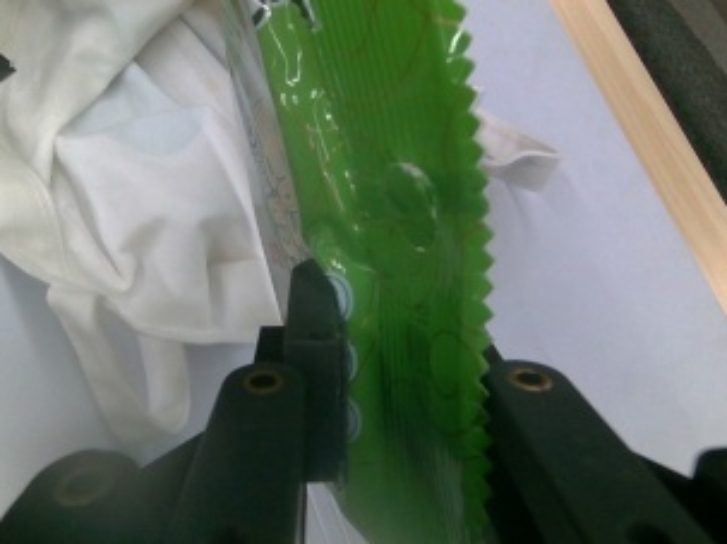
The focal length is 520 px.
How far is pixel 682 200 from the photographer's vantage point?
15.72 inches

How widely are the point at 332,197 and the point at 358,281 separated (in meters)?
0.015

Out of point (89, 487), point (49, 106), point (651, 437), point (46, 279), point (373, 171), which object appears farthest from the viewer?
point (651, 437)

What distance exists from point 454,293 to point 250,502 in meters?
0.037

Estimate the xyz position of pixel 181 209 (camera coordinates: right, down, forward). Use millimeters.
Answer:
(-88, -30, 244)

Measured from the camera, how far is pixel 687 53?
1.298 metres

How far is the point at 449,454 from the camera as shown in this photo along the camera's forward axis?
76 mm

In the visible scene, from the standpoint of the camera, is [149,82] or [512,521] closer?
[512,521]

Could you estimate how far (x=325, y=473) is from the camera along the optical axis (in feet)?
0.273

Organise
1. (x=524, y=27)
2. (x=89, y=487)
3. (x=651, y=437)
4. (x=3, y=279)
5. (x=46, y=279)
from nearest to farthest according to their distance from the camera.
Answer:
(x=89, y=487) < (x=46, y=279) < (x=3, y=279) < (x=651, y=437) < (x=524, y=27)

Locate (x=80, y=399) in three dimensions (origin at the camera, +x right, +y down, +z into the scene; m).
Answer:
(-0.156, 0.070, 0.275)

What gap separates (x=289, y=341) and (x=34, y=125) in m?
0.249

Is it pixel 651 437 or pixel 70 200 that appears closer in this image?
pixel 70 200

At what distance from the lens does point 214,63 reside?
0.337 meters

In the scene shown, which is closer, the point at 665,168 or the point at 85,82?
the point at 85,82

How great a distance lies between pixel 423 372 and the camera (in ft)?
0.260

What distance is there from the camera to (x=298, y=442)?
61 mm

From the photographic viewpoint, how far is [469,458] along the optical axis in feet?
0.240

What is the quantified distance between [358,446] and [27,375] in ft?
0.853

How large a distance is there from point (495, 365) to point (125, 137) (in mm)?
247

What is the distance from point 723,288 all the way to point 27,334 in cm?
45.6

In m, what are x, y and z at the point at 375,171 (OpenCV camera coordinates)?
(0.002, -0.016, 0.081)

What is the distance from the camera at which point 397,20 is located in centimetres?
7.3
